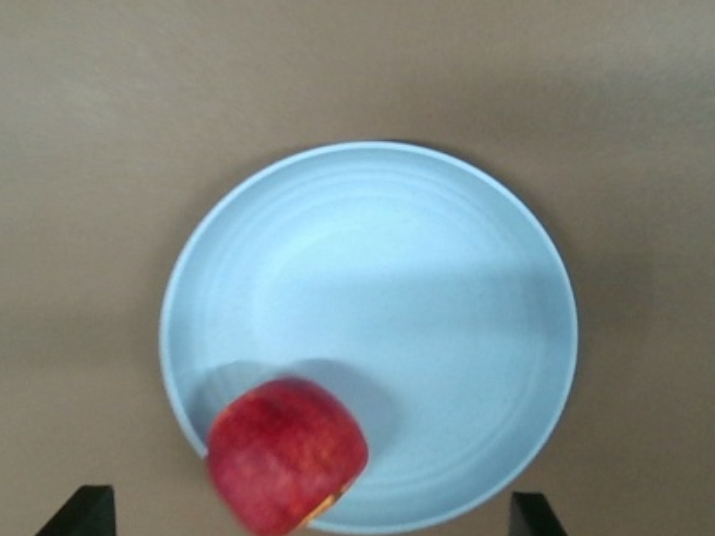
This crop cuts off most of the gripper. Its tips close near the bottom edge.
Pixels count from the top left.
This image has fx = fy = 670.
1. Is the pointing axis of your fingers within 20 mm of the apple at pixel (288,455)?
Nope.
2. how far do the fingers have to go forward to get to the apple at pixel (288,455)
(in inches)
The apple at pixel (288,455) is 5 in ahead.
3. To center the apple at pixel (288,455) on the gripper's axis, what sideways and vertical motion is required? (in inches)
Move the gripper 1 in left and 1 in down.
